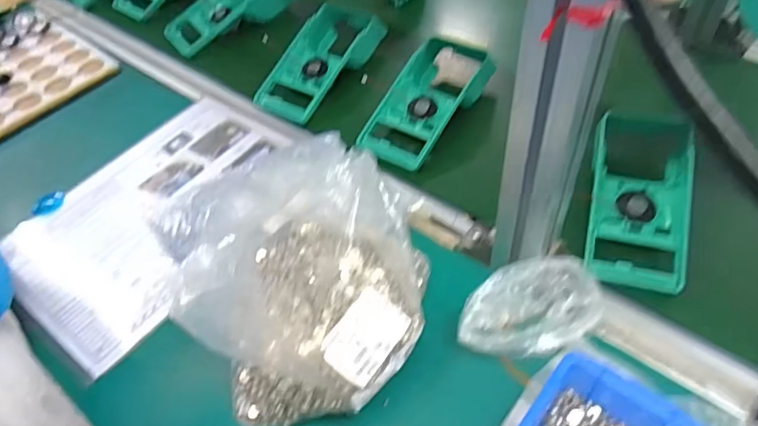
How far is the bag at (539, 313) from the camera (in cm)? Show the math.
Edges: (459, 317), (602, 301)
Physical size: about 11.3 cm
Size in the image = sqrt((602 - 459)^2 + (317 - 301)^2) = 144 px
Focal length: about 540 px
Depth = focal length * physical size / size in the image = 540 * 11.3 / 144 = 42.4 cm
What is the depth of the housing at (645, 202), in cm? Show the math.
Edges: (649, 116), (634, 288)
Physical size: about 15.9 cm
Size in the image = sqrt((649 - 634)^2 + (288 - 116)^2) = 173 px
Depth = focal length * physical size / size in the image = 540 * 15.9 / 173 = 49.6 cm
